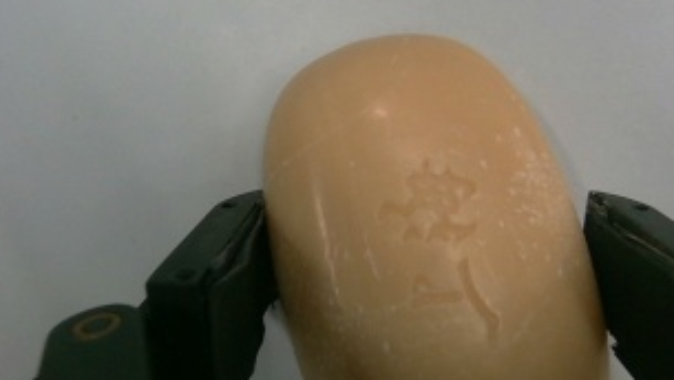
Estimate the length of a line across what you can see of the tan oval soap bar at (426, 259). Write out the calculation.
Actual size ~ 5.4 cm
Edges: (282, 292), (580, 226)
Apparent size = sqrt((580 - 282)**2 + (292 - 226)**2) = 305 px
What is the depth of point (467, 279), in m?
0.074
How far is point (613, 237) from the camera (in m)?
0.082
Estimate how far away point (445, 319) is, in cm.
7.2
